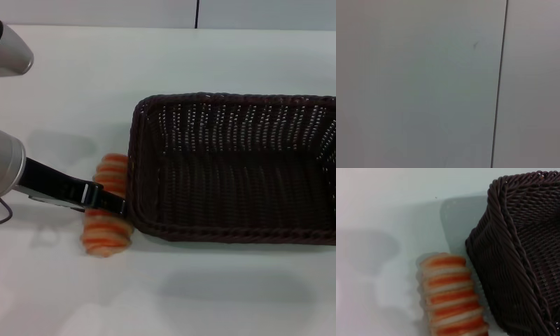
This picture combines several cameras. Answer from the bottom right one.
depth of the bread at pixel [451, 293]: 213 millimeters
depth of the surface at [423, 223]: 258 millimeters
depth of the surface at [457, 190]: 296 millimeters
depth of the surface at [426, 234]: 254 millimeters
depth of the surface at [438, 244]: 256 millimeters
